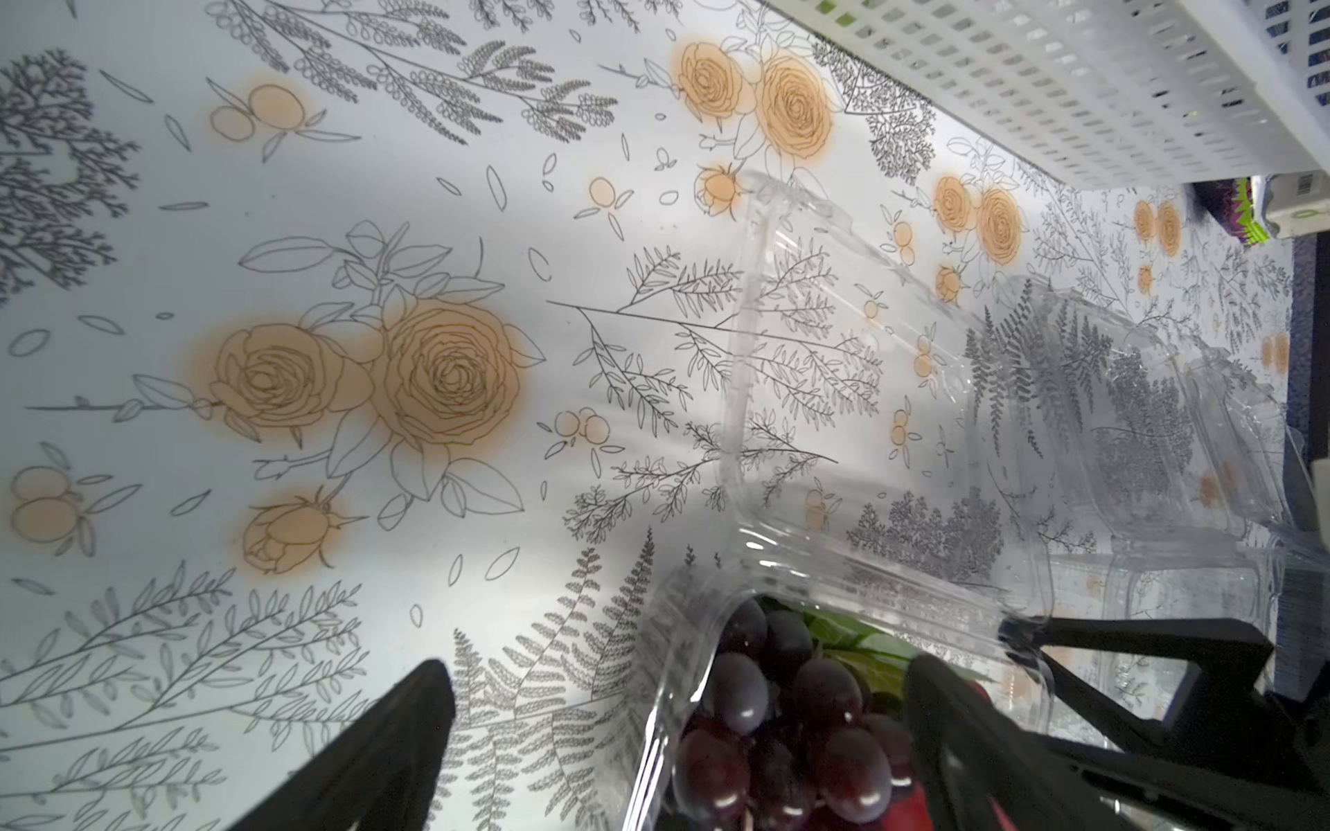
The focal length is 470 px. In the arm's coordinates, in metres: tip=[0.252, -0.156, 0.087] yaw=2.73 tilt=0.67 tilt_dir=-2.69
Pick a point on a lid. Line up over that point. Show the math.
Lid: at (866, 465)
Where the gripper would land: (575, 577)
Gap right in the image ≈ 0.135 m
Gap up in the image ≈ 0.030 m
Image right, in the arm's axes = (cos(yaw), sin(yaw)) = (cos(2.73), sin(2.73)) = (-0.916, 0.400)
Image up, in the arm's axes = (-sin(yaw), cos(yaw)) = (-0.400, -0.916)
Move = gap right · image right + gap up · image up = 0.135 · (-0.916, 0.400) + 0.030 · (-0.400, -0.916) = (-0.136, 0.027) m
Target = tip + move = (0.252, -0.156) + (-0.136, 0.027) = (0.116, -0.129) m
Length of the move = √((-0.136)² + 0.027²) = 0.139 m
Already lined up (within 0.02 m)? 0.139 ≥ 0.02, so no
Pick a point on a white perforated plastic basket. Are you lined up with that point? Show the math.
White perforated plastic basket: at (1124, 91)
Where the gripper would land: (575, 577)
Gap right in the image ≈ 0.196 m
Gap up in the image ≈ 0.170 m
Image right, in the arm's axes = (cos(yaw), sin(yaw)) = (cos(2.73), sin(2.73)) = (-0.916, 0.400)
Image up, in the arm's axes = (-sin(yaw), cos(yaw)) = (-0.400, -0.916)
Move = gap right · image right + gap up · image up = 0.196 · (-0.916, 0.400) + 0.170 · (-0.400, -0.916) = (-0.248, -0.077) m
Target = tip + move = (0.252, -0.156) + (-0.248, -0.077) = (0.004, -0.233) m
Length of the move = √((-0.248)² + (-0.077)²) = 0.260 m
Lined up (within 0.02 m)? 0.260 ≥ 0.02, so no
